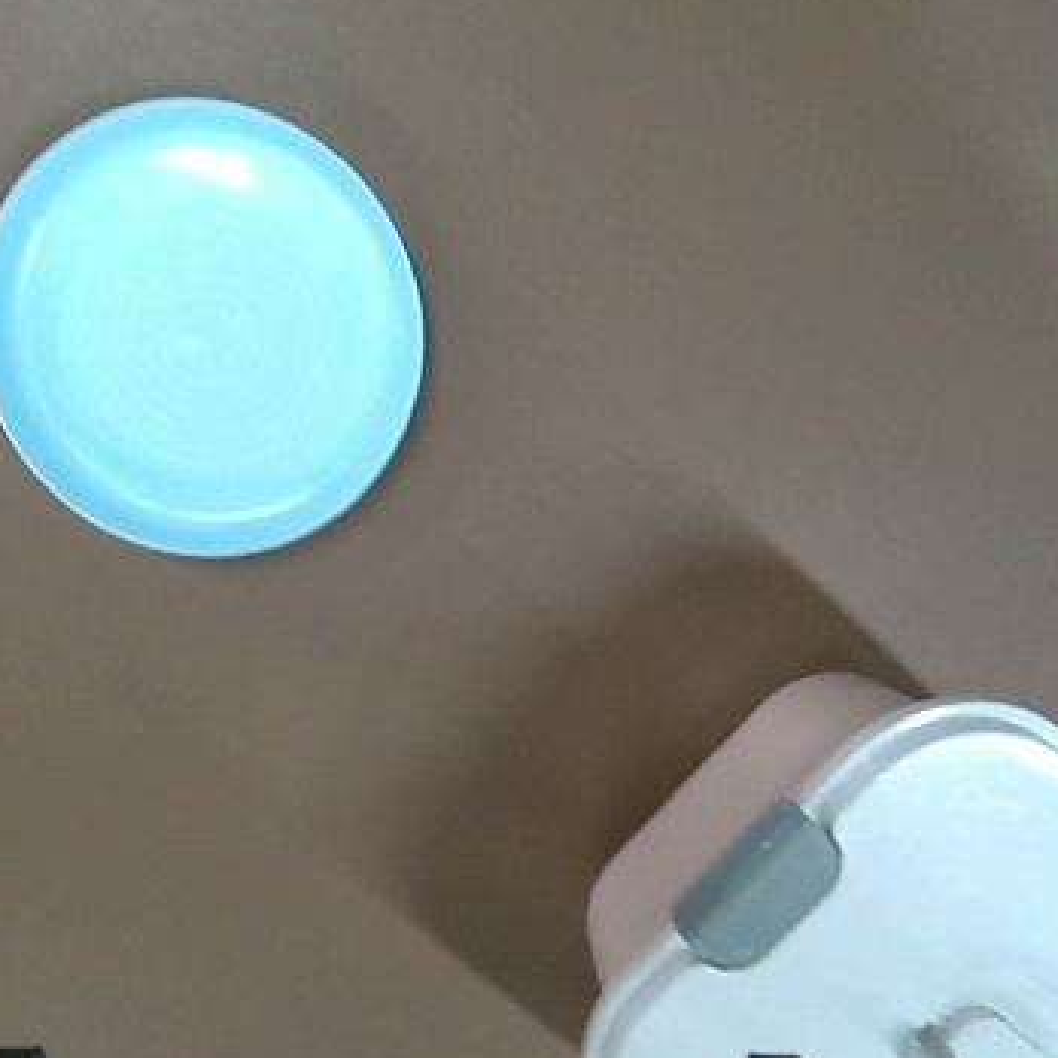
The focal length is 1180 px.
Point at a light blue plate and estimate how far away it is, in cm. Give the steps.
Location: (199, 323)
Edges: (199, 101), (199, 554)
Size in pixels = 554 - 101 = 453 px
Real size ≈ 18.7 cm
Depth = focal length * real size / size in pixels = 1180 * 18.7 / 453 = 48.7 cm
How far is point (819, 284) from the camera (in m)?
0.529
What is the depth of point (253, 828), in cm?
57.6
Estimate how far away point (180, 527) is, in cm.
52.3
